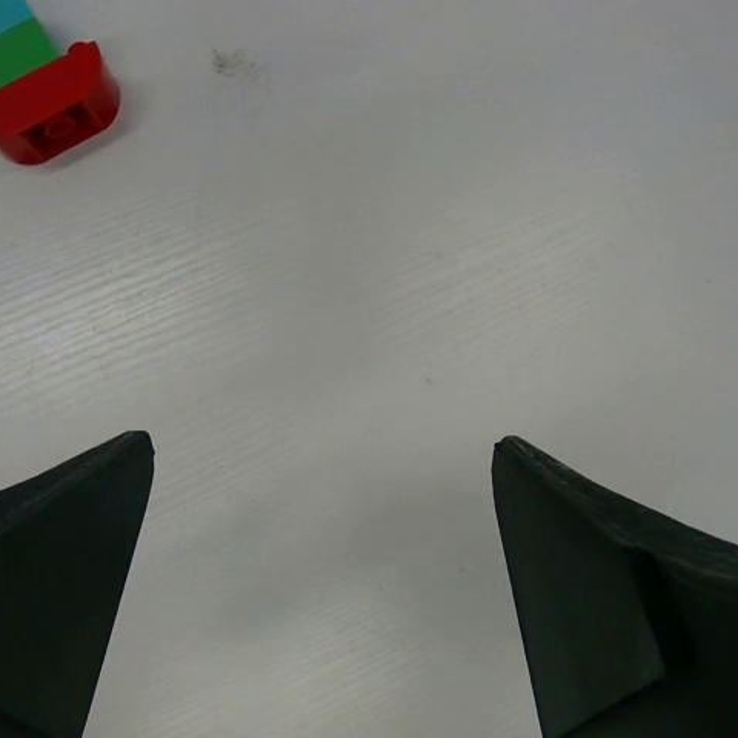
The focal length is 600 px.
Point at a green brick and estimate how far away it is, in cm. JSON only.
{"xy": [16, 53], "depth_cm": 24.1}
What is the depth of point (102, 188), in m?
0.274
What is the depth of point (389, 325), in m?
0.287
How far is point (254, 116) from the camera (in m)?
0.283
